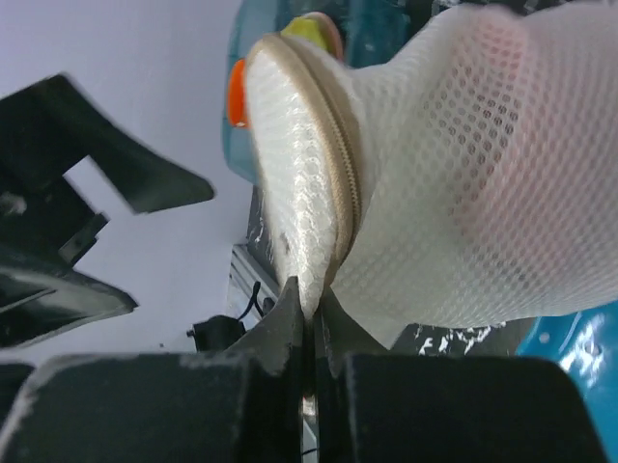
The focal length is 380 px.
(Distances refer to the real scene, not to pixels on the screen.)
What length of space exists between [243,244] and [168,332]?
0.875ft

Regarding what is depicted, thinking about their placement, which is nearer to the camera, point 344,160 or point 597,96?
point 344,160

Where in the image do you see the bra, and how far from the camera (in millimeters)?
[512,58], 133 millimeters

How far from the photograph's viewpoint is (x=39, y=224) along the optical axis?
22.9cm

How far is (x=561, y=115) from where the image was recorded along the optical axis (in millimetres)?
130

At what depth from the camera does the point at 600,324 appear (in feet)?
0.74

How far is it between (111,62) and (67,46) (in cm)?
6.2

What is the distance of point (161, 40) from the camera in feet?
2.07

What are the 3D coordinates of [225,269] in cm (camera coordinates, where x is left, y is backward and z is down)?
(19.8, -85.8, 7.7)

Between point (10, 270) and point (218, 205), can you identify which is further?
point (218, 205)

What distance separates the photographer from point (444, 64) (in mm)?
132

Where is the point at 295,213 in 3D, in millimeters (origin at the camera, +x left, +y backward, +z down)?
(5, -119, -7)

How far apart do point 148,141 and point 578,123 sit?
68.8 centimetres

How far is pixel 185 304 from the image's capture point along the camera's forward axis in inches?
33.26

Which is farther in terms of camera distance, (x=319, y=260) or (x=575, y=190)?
(x=575, y=190)

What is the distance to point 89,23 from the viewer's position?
580 mm

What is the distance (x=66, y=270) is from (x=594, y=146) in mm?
221

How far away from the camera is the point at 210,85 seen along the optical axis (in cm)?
69.4
